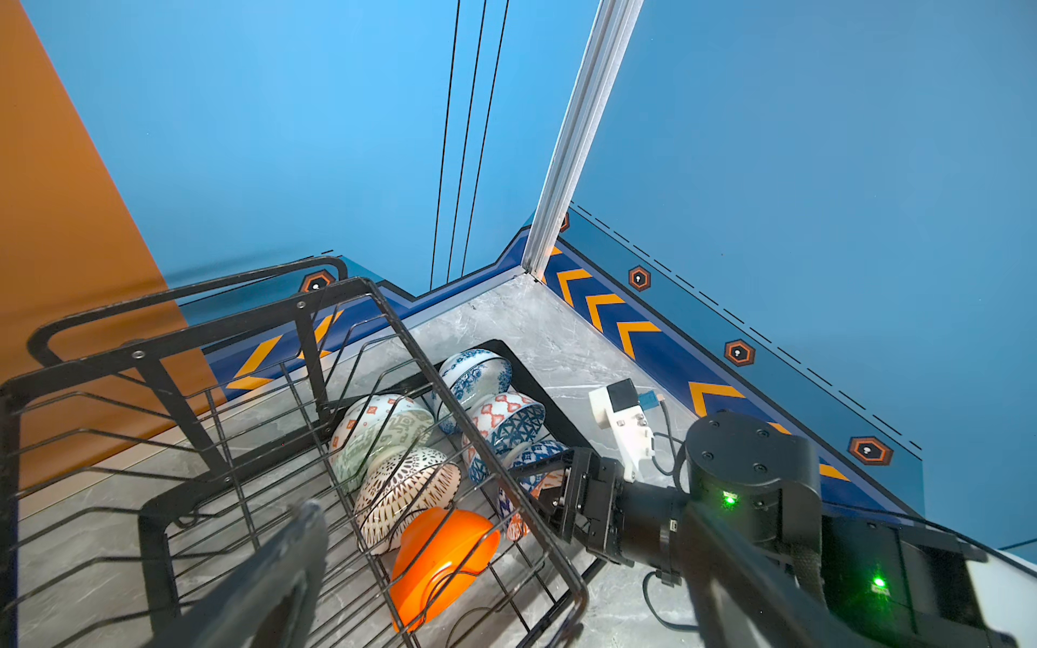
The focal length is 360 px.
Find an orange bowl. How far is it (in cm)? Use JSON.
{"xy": [426, 570], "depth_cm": 31.1}
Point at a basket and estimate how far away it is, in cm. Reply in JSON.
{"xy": [124, 568], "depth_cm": 33.9}
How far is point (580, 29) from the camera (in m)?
0.527
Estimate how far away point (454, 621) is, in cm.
36.5
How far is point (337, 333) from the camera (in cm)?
54.8
